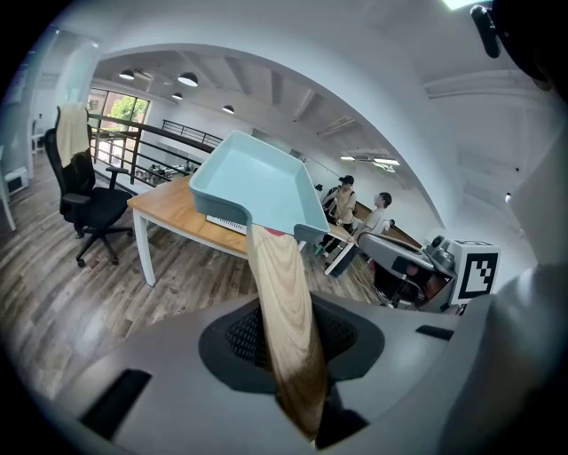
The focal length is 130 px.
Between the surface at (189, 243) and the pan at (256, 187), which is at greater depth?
The surface at (189, 243)
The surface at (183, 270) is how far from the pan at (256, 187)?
1.3 m
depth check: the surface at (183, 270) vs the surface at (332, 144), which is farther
The surface at (332, 144)
